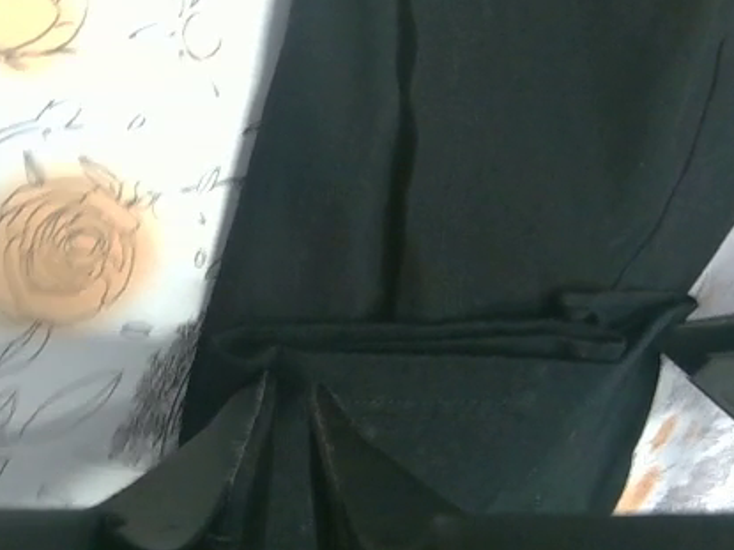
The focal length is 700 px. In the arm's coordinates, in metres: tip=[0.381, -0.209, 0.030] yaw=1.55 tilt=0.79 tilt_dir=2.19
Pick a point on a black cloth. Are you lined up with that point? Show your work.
Black cloth: at (543, 82)
Going straight down, the gripper lands at: (266, 381)
Error right in the image: about 0.086 m
Error up in the image: about 0.058 m
Image right, in the arm's axes = (cos(yaw), sin(yaw)) = (cos(1.55), sin(1.55)) = (0.021, 1.000)
Image up, in the arm's axes = (-sin(yaw), cos(yaw)) = (-1.000, 0.021)
Move = error right * image right + error up * image up = 0.086 * (0.021, 1.000) + 0.058 * (-1.000, 0.021) = (-0.056, 0.087) m
Goal = tip + move = (0.381, -0.209) + (-0.056, 0.087) = (0.325, -0.122) m
Distance to move = sqrt((-0.056)^2 + 0.087^2) = 0.103 m
Lined up (within 0.02 m)? 0.103 >= 0.02, so no
